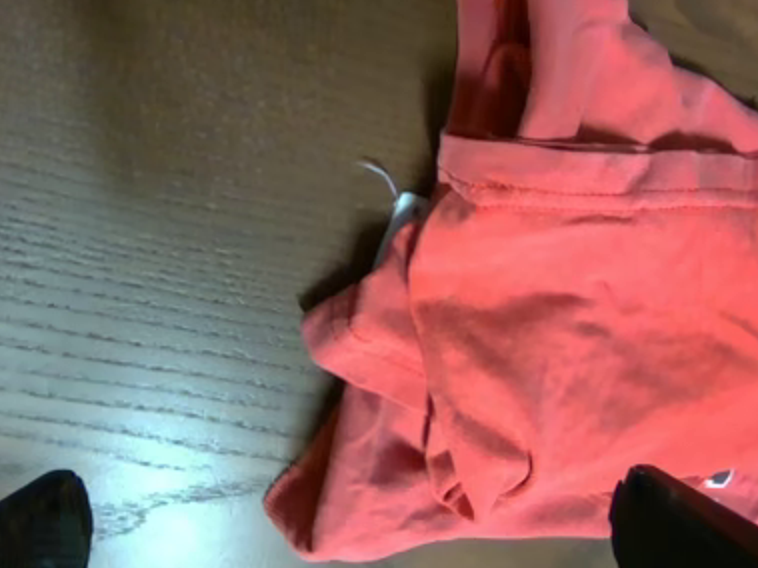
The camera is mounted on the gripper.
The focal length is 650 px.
Q: how far is the fabric at pixel (675, 295) away from the gripper tips
Answer in a sentence.
A: It measures 18.7 cm.
